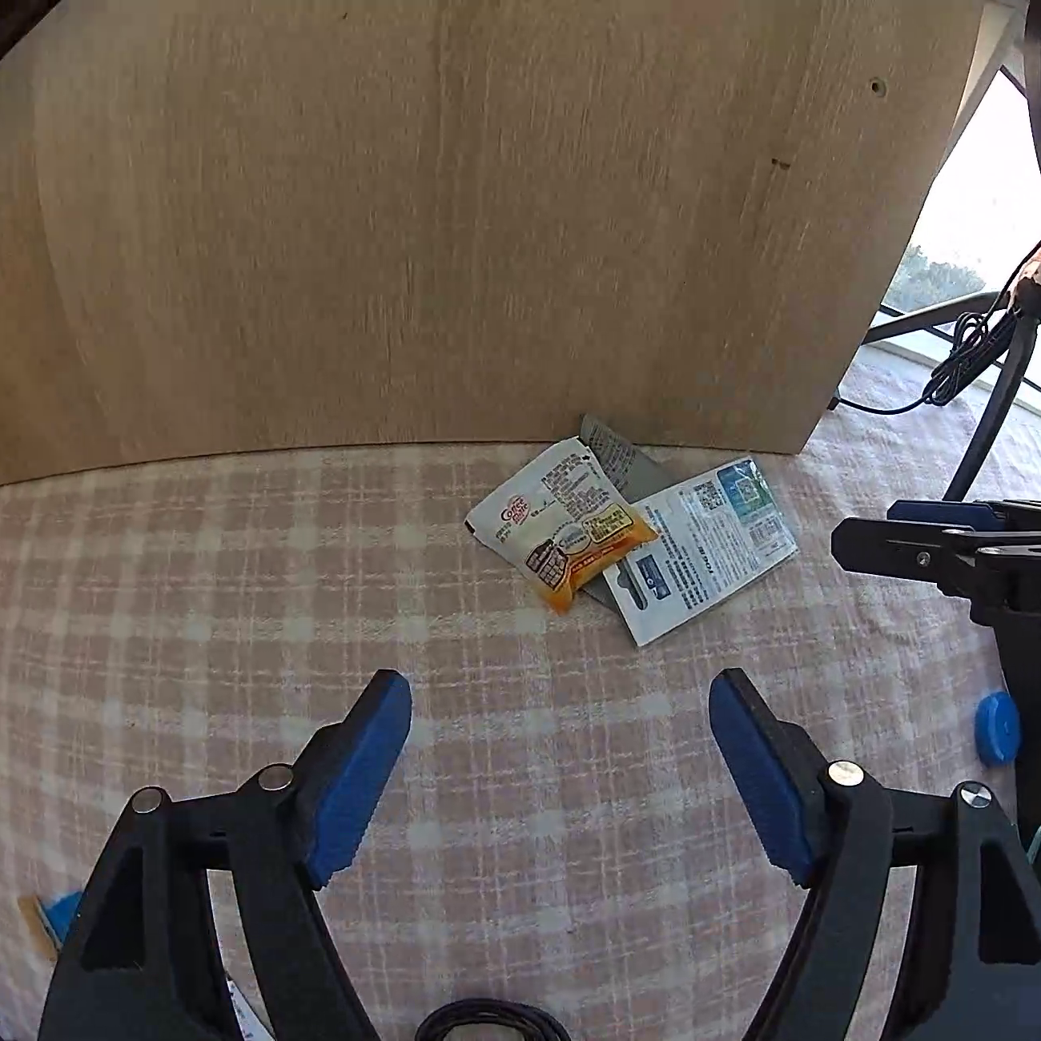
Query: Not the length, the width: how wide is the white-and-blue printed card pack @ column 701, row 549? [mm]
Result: About 54 millimeters
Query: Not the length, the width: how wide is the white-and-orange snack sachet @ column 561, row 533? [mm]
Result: About 52 millimeters
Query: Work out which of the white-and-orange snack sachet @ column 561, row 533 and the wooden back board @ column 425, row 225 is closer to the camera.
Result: The wooden back board
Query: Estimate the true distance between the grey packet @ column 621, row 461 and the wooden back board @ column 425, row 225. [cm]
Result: About 12.6 centimeters
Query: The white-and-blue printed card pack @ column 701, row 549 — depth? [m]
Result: About 0.207 meters
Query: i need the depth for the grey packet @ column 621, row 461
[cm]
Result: About 21.0 centimeters
